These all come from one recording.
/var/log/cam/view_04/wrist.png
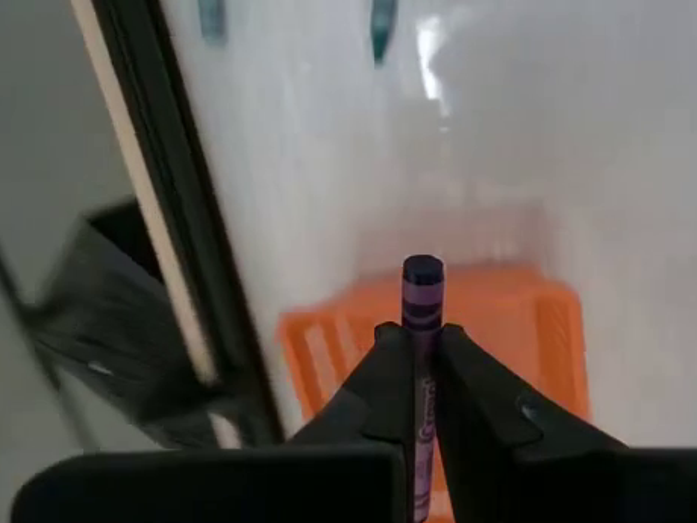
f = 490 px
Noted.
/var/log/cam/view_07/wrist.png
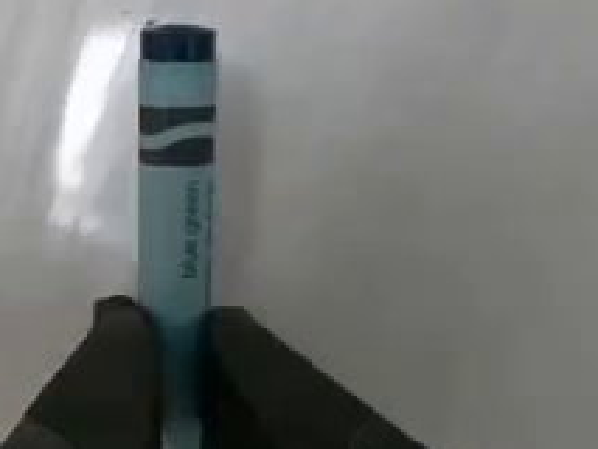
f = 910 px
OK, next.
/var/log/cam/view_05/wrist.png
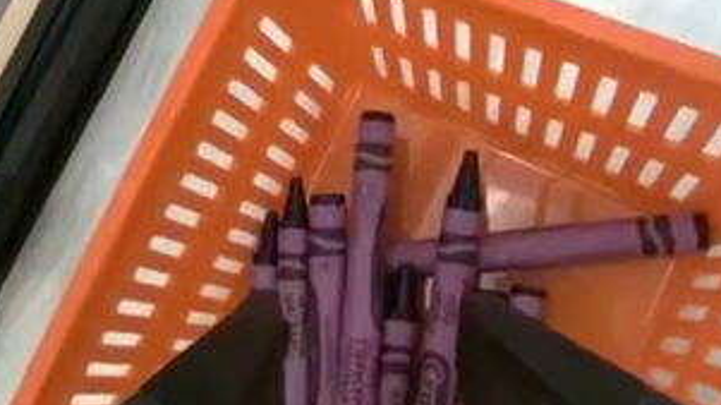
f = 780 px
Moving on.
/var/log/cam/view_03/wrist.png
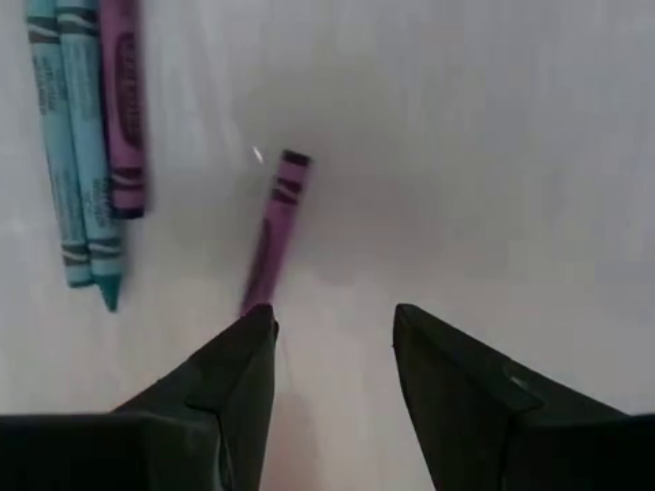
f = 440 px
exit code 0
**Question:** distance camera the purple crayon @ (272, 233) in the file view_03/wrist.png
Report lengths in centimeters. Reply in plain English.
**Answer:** 13 centimeters or so.

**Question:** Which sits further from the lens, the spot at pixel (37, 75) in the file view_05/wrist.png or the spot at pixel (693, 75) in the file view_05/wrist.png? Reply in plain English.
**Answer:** It would be the spot at pixel (37, 75) in the file view_05/wrist.png.

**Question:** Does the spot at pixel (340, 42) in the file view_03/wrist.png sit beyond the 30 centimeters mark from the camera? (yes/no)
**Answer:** no

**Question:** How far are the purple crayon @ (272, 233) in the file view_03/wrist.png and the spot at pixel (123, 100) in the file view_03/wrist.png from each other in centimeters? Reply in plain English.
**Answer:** ~5 centimeters

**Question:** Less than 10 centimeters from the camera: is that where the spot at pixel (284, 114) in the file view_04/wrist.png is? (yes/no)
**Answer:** no

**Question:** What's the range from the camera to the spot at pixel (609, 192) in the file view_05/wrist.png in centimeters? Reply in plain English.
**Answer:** 18 centimeters, roughly.

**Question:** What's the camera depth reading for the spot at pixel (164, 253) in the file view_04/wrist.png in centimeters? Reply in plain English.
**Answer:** 25 centimeters from the camera.

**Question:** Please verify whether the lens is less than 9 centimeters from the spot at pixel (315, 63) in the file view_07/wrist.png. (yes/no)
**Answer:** no

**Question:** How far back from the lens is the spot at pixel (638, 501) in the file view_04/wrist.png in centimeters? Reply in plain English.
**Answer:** Roughly 3 centimeters.

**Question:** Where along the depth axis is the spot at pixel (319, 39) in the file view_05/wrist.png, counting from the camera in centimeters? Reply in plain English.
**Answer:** Estimated at 17 centimeters.

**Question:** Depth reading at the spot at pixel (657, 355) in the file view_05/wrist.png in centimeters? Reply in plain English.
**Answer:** 17 centimeters from the camera.

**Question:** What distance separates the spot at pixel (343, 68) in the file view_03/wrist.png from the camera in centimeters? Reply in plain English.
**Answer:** About 12 centimeters.

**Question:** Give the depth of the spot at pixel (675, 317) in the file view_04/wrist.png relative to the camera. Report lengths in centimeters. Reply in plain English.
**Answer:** Looks like 21 centimeters.

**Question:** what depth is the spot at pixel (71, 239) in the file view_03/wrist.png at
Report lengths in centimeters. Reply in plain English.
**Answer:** Looks like 12 centimeters.

